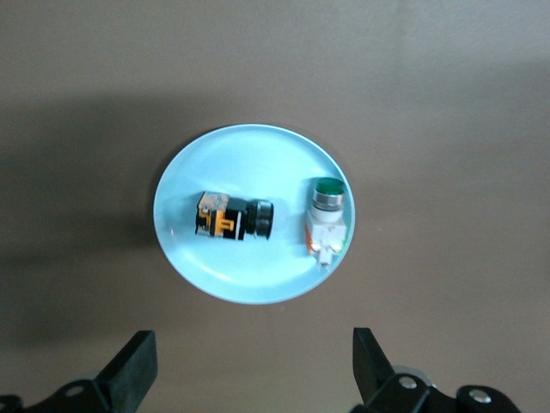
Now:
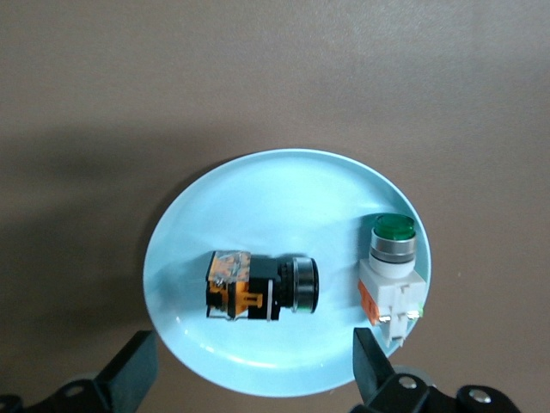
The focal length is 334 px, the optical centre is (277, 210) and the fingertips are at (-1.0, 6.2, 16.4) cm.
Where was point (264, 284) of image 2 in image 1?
[235, 214]
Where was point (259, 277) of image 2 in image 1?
[233, 209]
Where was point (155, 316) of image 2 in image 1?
[160, 232]
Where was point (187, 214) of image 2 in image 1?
[187, 164]
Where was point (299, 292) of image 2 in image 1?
[259, 224]
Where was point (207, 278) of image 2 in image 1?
[198, 206]
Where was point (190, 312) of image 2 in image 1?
[184, 230]
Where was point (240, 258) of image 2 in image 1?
[222, 197]
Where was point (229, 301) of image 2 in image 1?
[211, 224]
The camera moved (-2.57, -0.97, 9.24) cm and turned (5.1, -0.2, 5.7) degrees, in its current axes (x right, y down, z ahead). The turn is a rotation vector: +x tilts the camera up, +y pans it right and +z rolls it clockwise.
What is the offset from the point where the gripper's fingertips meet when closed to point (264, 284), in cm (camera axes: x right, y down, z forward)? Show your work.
Match in image 1: (235, 214)
Lens distortion: small
Corrected for the turn = (235, 214) rotated by (-5.1, 0.2, -5.7) degrees = (238, 248)
Disparity in y = 248 − 284 = -36 px
Pixels from centre = 248 − 210 = 38 px
Depth = (focal length × move down − pixels from centre × move ahead) ÷ disparity = (334 × (-0.97) − 38 × 9.24) ÷ (-36) = (-323.98 − 351.12) ÷ (-36) = -675.1 ÷ (-36) = 18.8 cm
Right of the camera = (x − centre x) × depth ÷ focal length = (264 − 277) × 18.8 ÷ 334 = -0.7 cm
Down from the camera = (y − centre y) × depth ÷ focal length = (284 − 210) × 18.8 ÷ 334 = 4.2 cm
Offset = (right, down, depth) − fingertips = (-0.7, 4.2, 18.8) − (-1.0, 6.2, 16.4) = (0.3, -2.0, 2.4) cm
If I closed now, would that point be between the fingertips? no
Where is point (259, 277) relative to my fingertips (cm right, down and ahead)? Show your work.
Match in image 1: (233, 209)
Lens distortion: small
Corrected for the turn = (233, 209) rotated by (-5.1, 0.2, -5.7) degrees = (236, 243)
Disparity in y = 243 − 277 = -34 px
Pixels from centre = 243 − 210 = 33 px
Depth = (focal length × move down − pixels from centre × move ahead) ÷ disparity = (334 × (-0.97) − 33 × 9.24) ÷ (-34) = (-323.98 − 304.92) ÷ (-34) = -628.9 ÷ (-34) = 18.5 cm
Right of the camera = (x − centre x) × depth ÷ focal length = (259 − 277) × 18.5 ÷ 334 = -1.0 cm
Down from the camera = (y − centre y) × depth ÷ focal length = (277 − 210) × 18.5 ÷ 334 = 3.7 cm
Offset = (right, down, depth) − fingertips = (-1.0, 3.7, 18.5) − (-1.0, 6.2, 16.4) = (0.0, -2.5, 2.1) cm
If I closed now, would that point be between the fingertips? no
